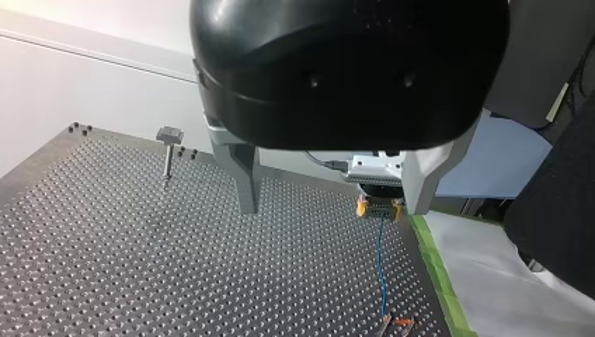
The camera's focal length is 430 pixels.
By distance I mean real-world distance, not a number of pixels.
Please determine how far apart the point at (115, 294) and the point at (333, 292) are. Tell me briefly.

Around 33.0 cm, point to point.

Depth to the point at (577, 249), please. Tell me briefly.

About 94.4 cm.

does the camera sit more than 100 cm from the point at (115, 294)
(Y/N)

N

